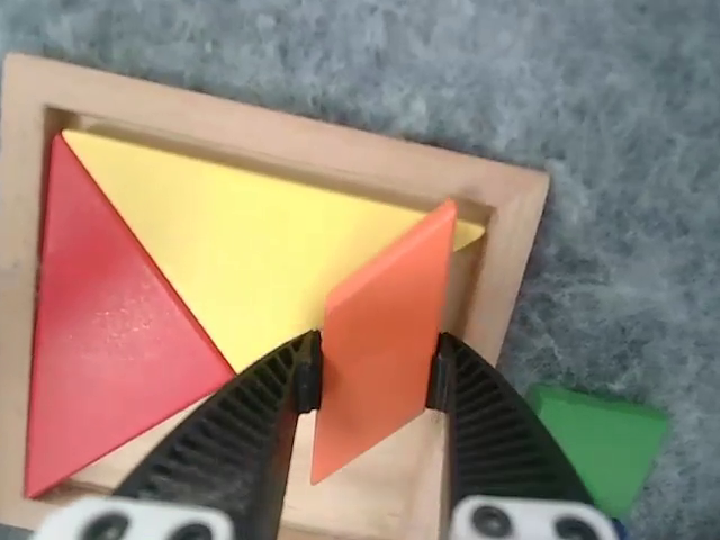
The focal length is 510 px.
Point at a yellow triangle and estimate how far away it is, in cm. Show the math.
Location: (248, 237)
Opposite edges: (207, 331), (245, 170)
Size in pixels = √((245 − 207)² + (331 − 170)²) = 165 px
Physical size ≈ 4.2 cm
Distance from the camera = focal length × physical size ÷ size in pixels = 510 × 4.2 ÷ 165 = 13.0 cm
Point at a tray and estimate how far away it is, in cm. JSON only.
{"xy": [512, 254], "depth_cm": 12.0}
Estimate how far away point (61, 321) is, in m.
0.131
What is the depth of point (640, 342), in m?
0.134
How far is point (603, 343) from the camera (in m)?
0.134
